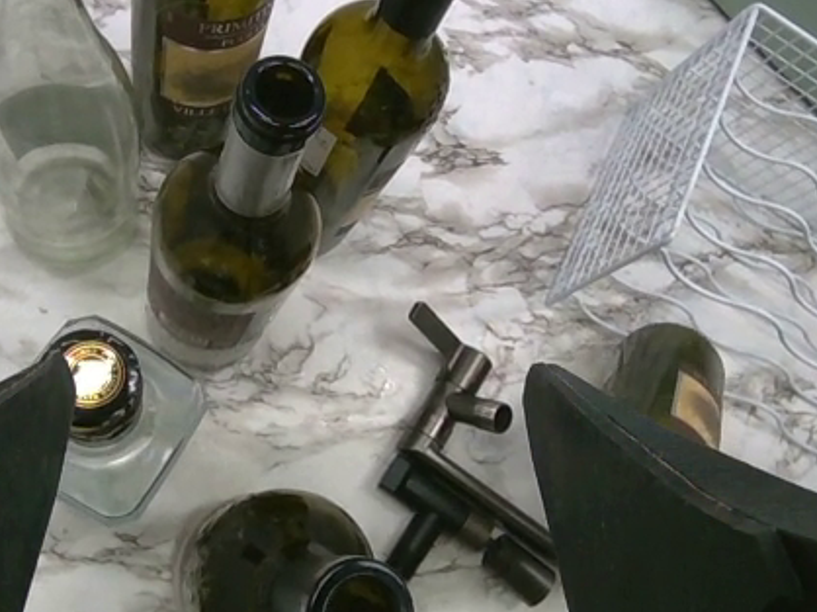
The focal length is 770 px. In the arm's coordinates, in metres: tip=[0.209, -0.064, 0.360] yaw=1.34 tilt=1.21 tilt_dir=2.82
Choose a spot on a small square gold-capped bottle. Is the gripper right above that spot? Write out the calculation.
Small square gold-capped bottle: pixel (104, 403)
Where the gripper would land: (181, 492)
Offset right in the image ≈ -0.038 m
Offset up in the image ≈ 0.005 m
Image right, in the arm's axes = (cos(yaw), sin(yaw)) = (cos(1.34), sin(1.34)) = (0.229, 0.973)
Image up, in the arm's axes = (-sin(yaw), cos(yaw)) = (-0.973, 0.229)
Move = offset right × image right + offset up × image up = -0.038 × (0.229, 0.973) + 0.005 × (-0.973, 0.229) = (-0.014, -0.036) m
New position = tip + move = (0.209, -0.064) + (-0.014, -0.036) = (0.195, -0.100) m
Distance to move = √((-0.014)² + (-0.036)²) = 0.039 m
Lined up (within 0.02 m)? 0.039 ≥ 0.02, so no
